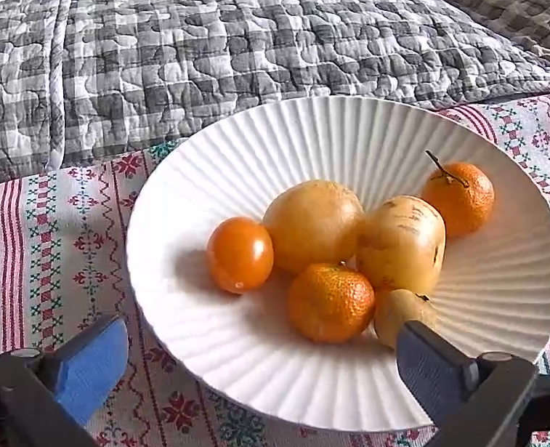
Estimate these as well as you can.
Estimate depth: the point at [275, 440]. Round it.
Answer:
22 cm
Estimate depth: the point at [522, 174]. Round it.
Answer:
28 cm
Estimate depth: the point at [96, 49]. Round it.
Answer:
35 cm
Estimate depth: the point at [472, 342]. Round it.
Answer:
22 cm
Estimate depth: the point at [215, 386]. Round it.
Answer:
20 cm
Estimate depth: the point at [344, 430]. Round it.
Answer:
18 cm
